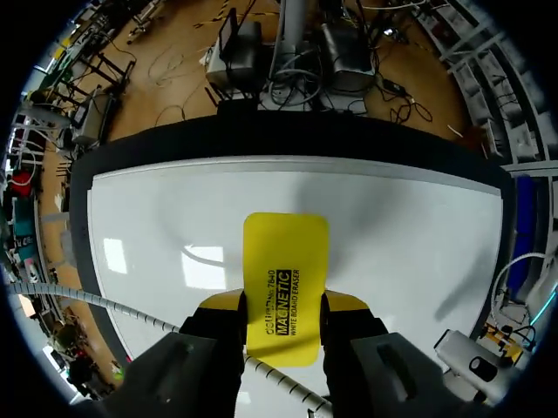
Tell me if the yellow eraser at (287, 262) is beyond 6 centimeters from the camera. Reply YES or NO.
YES
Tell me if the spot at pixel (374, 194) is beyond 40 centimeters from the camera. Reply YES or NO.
NO
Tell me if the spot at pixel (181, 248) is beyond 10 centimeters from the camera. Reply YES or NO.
YES
